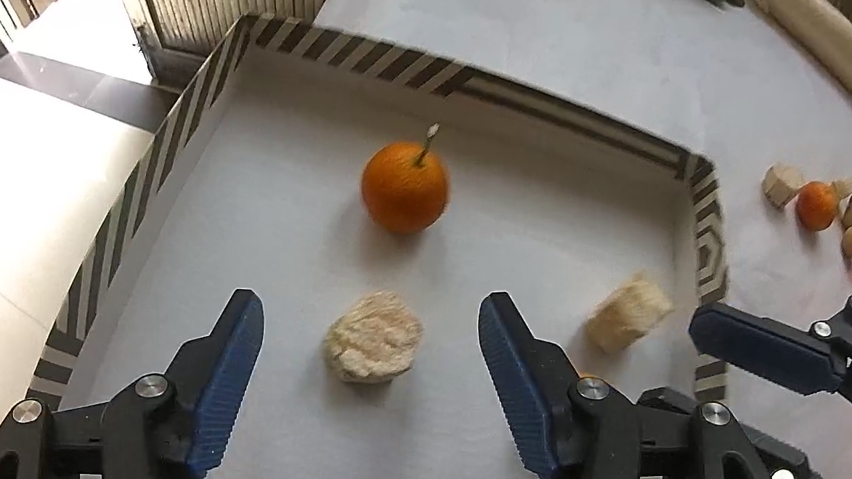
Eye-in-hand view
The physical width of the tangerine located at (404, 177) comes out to three centimetres.
